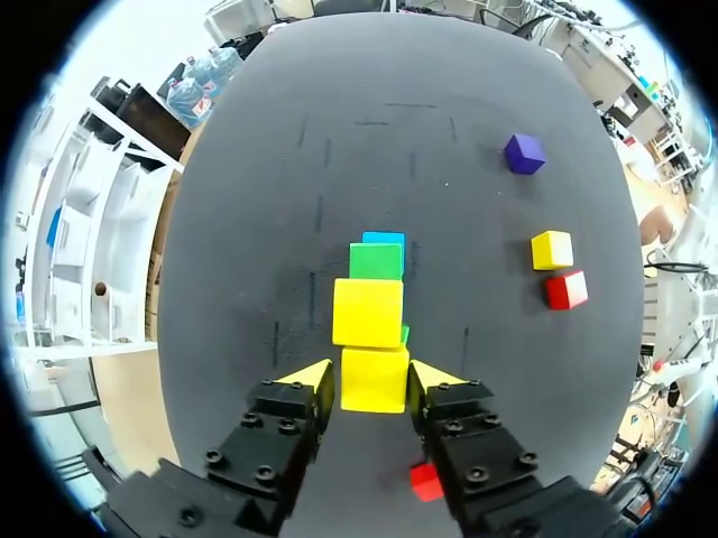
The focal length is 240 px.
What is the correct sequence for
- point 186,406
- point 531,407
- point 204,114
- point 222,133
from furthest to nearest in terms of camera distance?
1. point 204,114
2. point 222,133
3. point 186,406
4. point 531,407

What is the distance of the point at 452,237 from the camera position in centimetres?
19.4

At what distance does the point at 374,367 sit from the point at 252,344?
5.81 inches

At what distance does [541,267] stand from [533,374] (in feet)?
0.338

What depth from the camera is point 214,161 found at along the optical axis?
8.88 inches

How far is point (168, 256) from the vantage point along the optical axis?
0.213 meters

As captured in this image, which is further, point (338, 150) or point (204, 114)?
point (204, 114)

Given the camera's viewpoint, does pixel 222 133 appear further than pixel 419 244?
Yes

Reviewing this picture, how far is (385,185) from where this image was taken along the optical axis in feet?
0.670

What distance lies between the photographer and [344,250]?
199mm

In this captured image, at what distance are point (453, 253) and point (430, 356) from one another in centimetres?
8.9

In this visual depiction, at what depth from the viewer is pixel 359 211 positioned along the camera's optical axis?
203 mm

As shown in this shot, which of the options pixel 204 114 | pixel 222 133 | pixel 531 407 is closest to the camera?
pixel 531 407

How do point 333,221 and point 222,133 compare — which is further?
point 222,133

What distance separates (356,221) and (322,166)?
7.0 centimetres

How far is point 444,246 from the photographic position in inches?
7.62

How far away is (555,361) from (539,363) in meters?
0.024

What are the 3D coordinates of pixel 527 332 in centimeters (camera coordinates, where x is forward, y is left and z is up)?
(17.8, -14.5, -5.4)

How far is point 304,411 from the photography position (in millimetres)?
65

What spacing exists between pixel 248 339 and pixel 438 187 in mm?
225

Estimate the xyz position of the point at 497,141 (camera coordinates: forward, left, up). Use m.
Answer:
(0.204, -0.141, 0.146)

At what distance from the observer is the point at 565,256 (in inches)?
6.04

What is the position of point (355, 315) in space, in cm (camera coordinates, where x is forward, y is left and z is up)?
(10.4, 0.7, -1.8)
